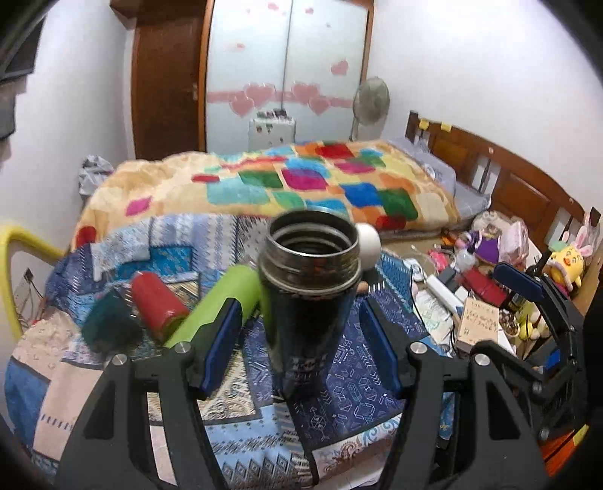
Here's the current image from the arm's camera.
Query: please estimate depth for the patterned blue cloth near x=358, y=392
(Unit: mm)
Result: 230 millimetres
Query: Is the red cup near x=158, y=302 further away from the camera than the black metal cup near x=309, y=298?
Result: yes
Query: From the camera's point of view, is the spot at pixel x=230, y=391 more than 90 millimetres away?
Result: yes
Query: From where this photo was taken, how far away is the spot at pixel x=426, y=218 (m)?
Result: 0.849 metres
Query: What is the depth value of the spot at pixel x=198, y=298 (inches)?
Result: 13.3 inches
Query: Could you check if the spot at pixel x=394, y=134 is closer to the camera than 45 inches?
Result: no
